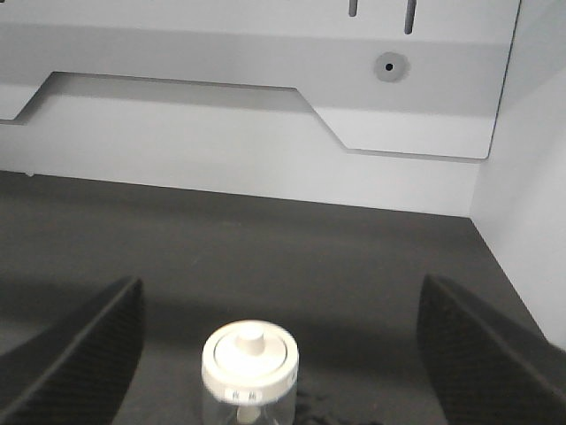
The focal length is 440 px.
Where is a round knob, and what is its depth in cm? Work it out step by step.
Pixel: (250, 341)
Edge pixels: (250, 324), (250, 354)
Apparent span = 354 - 324 = 30 px
Real span ≈ 2.4 cm
Distance from the camera = focal length × real span / apparent span = 440 × 2.4 / 30 = 35.2 cm
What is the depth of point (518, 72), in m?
0.721
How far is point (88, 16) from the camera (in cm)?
86.4
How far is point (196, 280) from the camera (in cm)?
62.0
